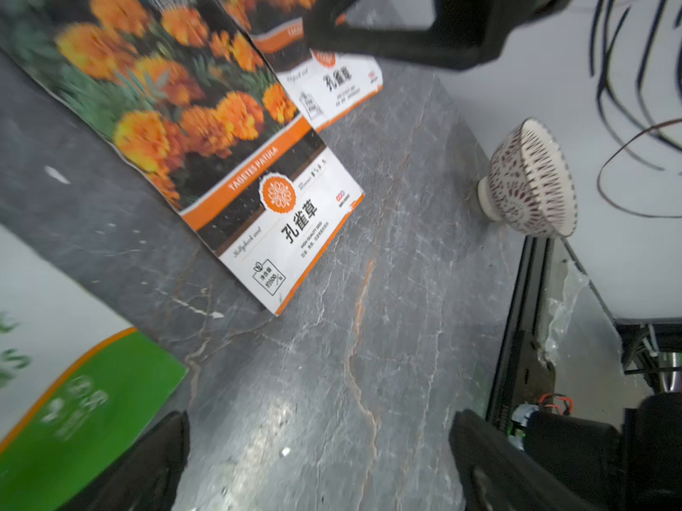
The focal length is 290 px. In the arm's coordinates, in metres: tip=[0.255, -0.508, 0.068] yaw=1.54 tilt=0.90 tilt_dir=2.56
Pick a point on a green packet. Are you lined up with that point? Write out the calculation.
Green packet: pixel (41, 384)
Spot straight below the gripper: (249, 391)
Gap right in the picture: about -0.081 m
Gap up in the picture: about 0.009 m
Picture right, in the arm's axes = (cos(yaw), sin(yaw)) = (cos(1.54), sin(1.54)) = (0.031, 1.000)
Picture up, in the arm's axes = (-sin(yaw), cos(yaw)) = (-1.000, 0.031)
Move = gap right * picture right + gap up * picture up = -0.081 * (0.031, 1.000) + 0.009 * (-1.000, 0.031) = (-0.012, -0.081) m
New position = tip + move = (0.255, -0.508) + (-0.012, -0.081) = (0.243, -0.589) m
Distance to move = sqrt((-0.012)^2 + (-0.081)^2) = 0.082 m
Lined up (within 0.02 m)? 0.082 >= 0.02, so no
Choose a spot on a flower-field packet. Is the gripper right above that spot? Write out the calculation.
Flower-field packet: pixel (155, 68)
Spot straight below the gripper: (249, 391)
Gap right in the picture: about -0.062 m
Gap up in the picture: about 0.156 m
Picture right, in the arm's axes = (cos(yaw), sin(yaw)) = (cos(1.54), sin(1.54)) = (0.031, 1.000)
Picture up, in the arm's axes = (-sin(yaw), cos(yaw)) = (-1.000, 0.031)
Move = gap right * picture right + gap up * picture up = -0.062 * (0.031, 1.000) + 0.156 * (-1.000, 0.031) = (-0.158, -0.057) m
New position = tip + move = (0.255, -0.508) + (-0.158, -0.057) = (0.097, -0.565) m
Distance to move = sqrt((-0.158)^2 + (-0.057)^2) = 0.168 m
Lined up (within 0.02 m)? 0.168 >= 0.02, so no
